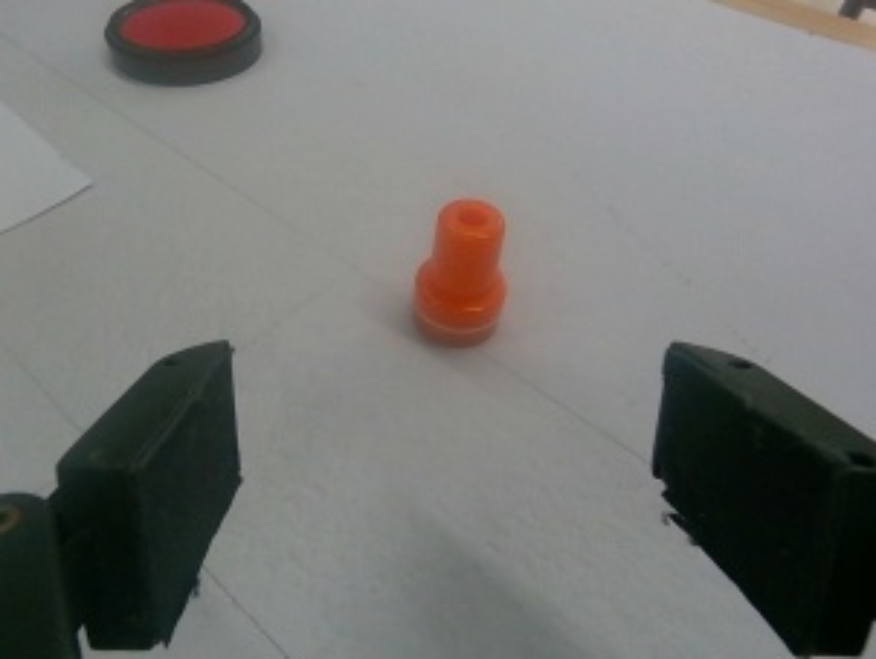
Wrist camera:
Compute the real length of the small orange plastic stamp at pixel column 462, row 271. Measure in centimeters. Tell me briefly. About 4.1 centimetres.
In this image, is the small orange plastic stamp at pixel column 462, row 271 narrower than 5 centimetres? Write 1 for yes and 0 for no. 1
